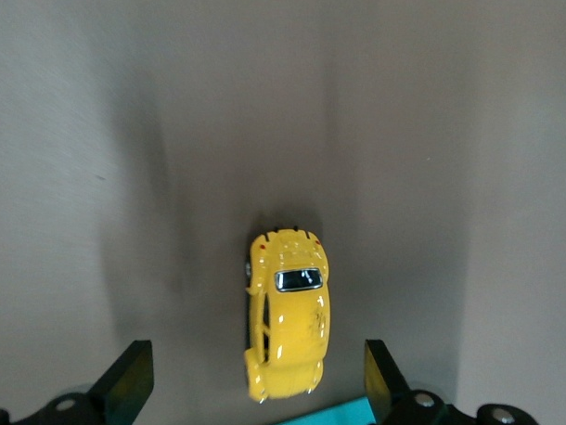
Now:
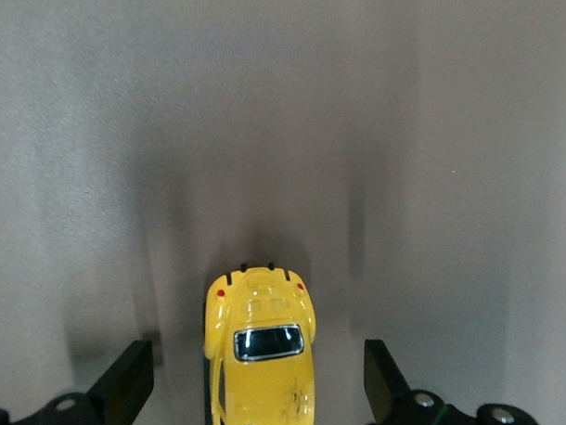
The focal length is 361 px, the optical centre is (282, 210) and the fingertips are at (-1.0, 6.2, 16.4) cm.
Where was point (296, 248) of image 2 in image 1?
[312, 215]
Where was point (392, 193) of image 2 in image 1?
[383, 174]
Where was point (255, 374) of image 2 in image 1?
[290, 301]
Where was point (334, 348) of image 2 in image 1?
[340, 292]
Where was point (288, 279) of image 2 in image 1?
[308, 238]
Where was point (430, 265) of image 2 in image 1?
[409, 229]
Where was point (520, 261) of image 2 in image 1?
[478, 226]
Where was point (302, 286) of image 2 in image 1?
[319, 242]
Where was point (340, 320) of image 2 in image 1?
[345, 269]
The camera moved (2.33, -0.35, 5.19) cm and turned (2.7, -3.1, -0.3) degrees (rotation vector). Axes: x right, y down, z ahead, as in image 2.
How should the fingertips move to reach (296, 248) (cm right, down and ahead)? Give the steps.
Match in image 1: (312, 215)
Lens distortion: small
Corrected for the turn = (312, 215) rotated by (-2.7, 3.1, 0.3) degrees = (332, 232)
Disparity in x = 332 - 296 = 36 px
Pixels from centre = 332 - 282 = 50 px
Depth = (focal length * move right - pixels from centre * move ahead) / disparity = (361 * 2.33 - 50 * 5.19) / 36 = (841.13 - 259.5) / 36 = 581.63 / 36 = 16.2 cm
Right of the camera = (x - centre x) * depth / focal length = (296 - 282) * 16.2 / 361 = 0.6 cm
Down from the camera = (y - centre y) * depth / focal length = (248 - 210) * 16.2 / 361 = 1.7 cm
From the fingertips = (right, down, depth) - fingertips = (0.6, 1.7, 16.2) - (-1.0, 6.2, 16.4) = (1.6, -4.5, -0.2) cm
Would closing now pinch that exact spot? no
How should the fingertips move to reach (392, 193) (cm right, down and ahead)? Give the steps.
Match in image 1: (383, 174)
Lens distortion: small
Corrected for the turn = (383, 174) rotated by (-2.7, 3.1, 0.3) degrees = (404, 191)
Disparity in x = 404 - 392 = 12 px
Pixels from centre = 404 - 282 = 122 px
Depth = (focal length * move right - pixels from centre * move ahead) / disparity = (361 * 2.33 - 122 * 5.19) / 12 = (841.13 - 633.18) / 12 = 207.95 / 12 = 17.3 cm
Right of the camera = (x - centre x) * depth / focal length = (392 - 282) * 17.3 / 361 = 5.3 cm
Down from the camera = (y - centre y) * depth / focal length = (193 - 210) * 17.3 / 361 = -0.8 cm
From the fingertips = (right, down, depth) - fingertips = (5.3, -0.8, 17.3) - (-1.0, 6.2, 16.4) = (6.3, -7.0, 0.9) cm
Would closing now pinch that exact spot? no
